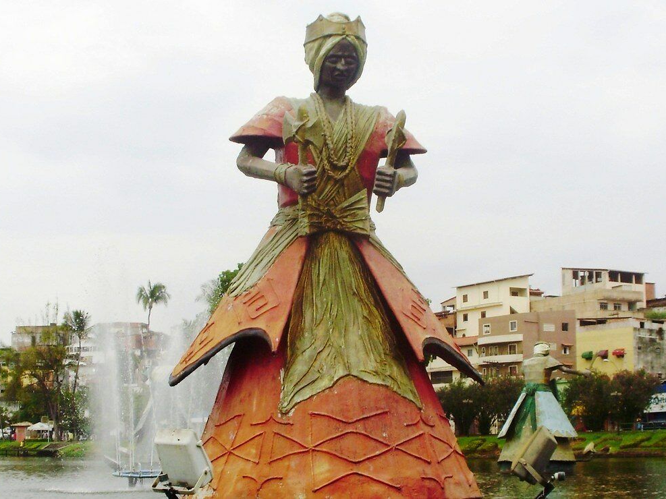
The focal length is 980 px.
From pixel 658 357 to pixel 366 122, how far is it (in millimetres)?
50561

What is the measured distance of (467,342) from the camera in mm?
61162

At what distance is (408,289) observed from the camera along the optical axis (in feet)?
26.9

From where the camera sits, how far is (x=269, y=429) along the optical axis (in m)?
7.35

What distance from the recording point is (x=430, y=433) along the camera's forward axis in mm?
7588

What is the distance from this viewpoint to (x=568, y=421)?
10.3 meters

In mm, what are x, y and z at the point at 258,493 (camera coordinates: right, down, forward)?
(-541, 1777, 7123)

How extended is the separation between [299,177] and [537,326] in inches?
2060

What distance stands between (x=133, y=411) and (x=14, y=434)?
4737 cm

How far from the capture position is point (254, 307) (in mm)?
7783

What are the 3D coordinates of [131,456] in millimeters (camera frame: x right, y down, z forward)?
(-6176, 6352, 30035)

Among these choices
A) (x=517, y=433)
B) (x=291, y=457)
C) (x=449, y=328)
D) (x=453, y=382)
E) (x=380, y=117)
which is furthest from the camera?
(x=449, y=328)

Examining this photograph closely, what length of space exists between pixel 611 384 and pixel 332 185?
40.8 meters

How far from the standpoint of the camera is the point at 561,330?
57740 mm

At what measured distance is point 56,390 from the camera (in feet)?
203

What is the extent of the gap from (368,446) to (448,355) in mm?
1410

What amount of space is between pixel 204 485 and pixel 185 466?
944 mm

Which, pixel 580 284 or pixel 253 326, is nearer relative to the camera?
pixel 253 326

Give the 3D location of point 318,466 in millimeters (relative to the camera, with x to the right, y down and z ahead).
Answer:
(-107, 1570, 7071)

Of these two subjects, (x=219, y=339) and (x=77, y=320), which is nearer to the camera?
(x=219, y=339)

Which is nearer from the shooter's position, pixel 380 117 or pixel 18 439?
pixel 380 117

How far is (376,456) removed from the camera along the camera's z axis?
23.4 ft

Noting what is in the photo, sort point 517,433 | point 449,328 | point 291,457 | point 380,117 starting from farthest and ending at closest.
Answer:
point 449,328
point 517,433
point 380,117
point 291,457
